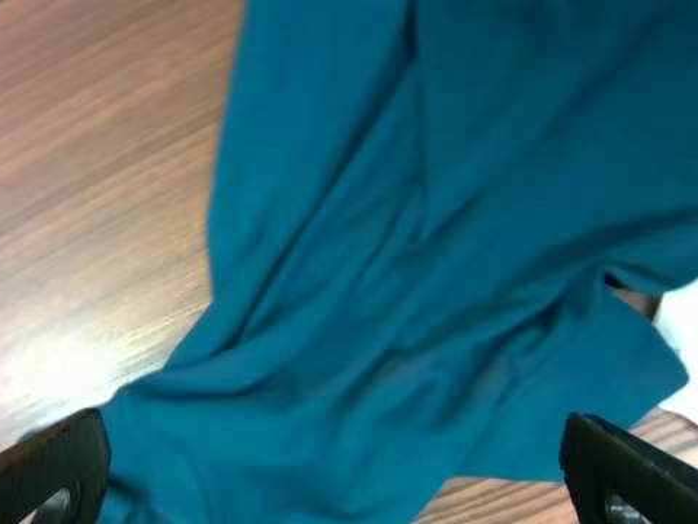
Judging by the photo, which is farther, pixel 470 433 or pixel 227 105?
pixel 227 105

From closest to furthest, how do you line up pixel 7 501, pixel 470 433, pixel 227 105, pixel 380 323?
pixel 7 501
pixel 470 433
pixel 380 323
pixel 227 105

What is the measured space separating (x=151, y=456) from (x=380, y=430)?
17.6cm

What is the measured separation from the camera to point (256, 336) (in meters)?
0.368

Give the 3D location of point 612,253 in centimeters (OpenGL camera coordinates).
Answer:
(18.0, 0.5, -32.2)

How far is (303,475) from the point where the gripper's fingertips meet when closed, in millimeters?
282

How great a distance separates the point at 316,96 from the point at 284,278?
153 millimetres

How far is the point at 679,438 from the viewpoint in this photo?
1.030ft

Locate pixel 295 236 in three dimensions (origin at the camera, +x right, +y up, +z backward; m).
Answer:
(-0.042, 0.020, -0.375)

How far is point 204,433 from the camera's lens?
35.9 centimetres

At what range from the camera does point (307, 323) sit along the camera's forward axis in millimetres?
364

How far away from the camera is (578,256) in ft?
1.081

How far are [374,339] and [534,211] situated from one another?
0.152 meters

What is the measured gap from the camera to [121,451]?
1.186ft

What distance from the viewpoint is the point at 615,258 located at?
1.052ft

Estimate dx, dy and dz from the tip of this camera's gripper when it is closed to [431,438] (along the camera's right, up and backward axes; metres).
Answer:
(0.059, -0.090, -0.237)

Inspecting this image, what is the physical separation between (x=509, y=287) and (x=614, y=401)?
0.324 feet

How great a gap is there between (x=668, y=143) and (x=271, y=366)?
1.091ft

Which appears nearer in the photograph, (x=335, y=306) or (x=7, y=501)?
(x=7, y=501)

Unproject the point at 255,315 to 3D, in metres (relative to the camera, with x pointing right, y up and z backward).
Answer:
(-0.074, -0.042, -0.371)

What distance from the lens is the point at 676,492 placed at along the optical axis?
65 mm

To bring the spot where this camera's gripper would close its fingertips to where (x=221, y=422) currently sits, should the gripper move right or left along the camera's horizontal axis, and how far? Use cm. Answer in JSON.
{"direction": "left", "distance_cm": 9.7}

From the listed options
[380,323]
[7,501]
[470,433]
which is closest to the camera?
[7,501]

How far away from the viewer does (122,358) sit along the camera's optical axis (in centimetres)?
38.3

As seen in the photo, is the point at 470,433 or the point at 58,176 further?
the point at 58,176

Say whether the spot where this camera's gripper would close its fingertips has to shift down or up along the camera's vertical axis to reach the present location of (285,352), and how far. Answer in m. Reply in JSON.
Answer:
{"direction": "down", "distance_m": 0.035}

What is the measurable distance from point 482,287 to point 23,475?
316 mm
